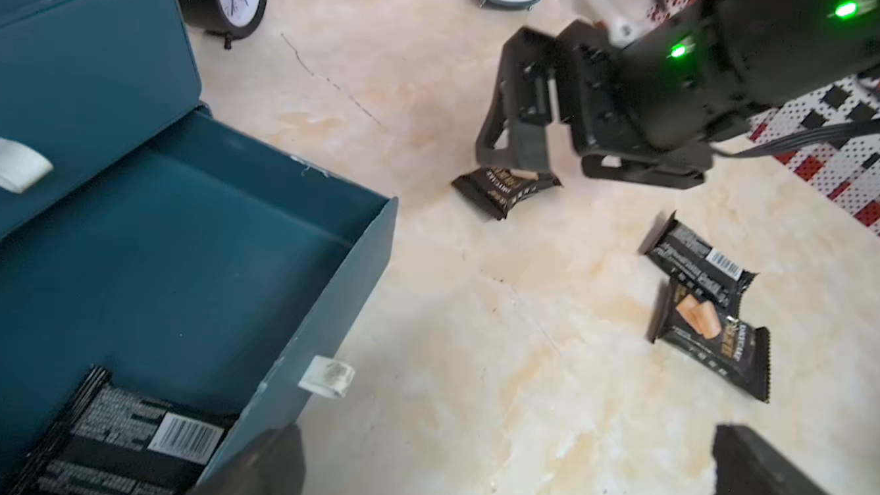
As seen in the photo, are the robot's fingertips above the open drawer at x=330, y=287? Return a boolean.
False.
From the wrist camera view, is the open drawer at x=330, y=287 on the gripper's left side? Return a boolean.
True
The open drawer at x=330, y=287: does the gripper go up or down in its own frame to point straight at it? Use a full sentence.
To aim directly at the open drawer at x=330, y=287, the end effector must shift, in its own frame, down.
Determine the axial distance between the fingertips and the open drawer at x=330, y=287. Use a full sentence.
The approach depth from the fingertips to the open drawer at x=330, y=287 is about 10.9 centimetres.
